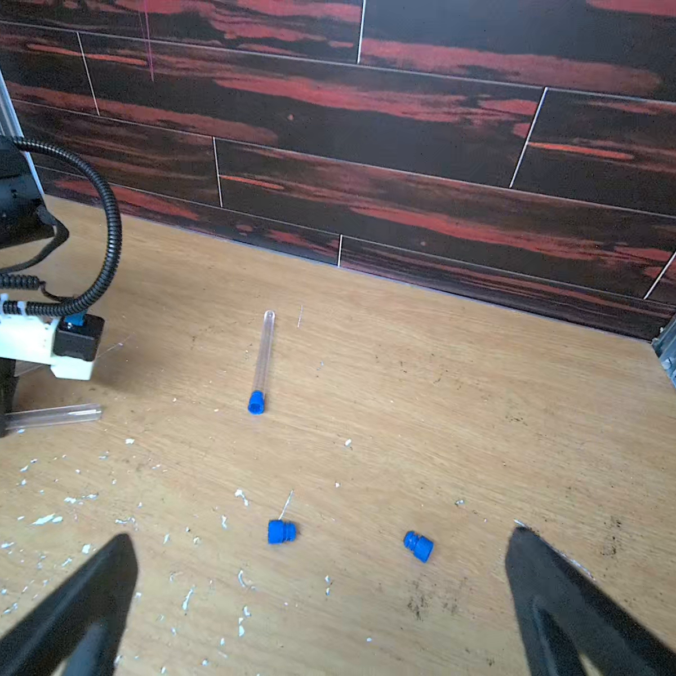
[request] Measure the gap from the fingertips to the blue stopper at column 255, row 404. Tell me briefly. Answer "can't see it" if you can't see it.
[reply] Something like 29.1 centimetres.
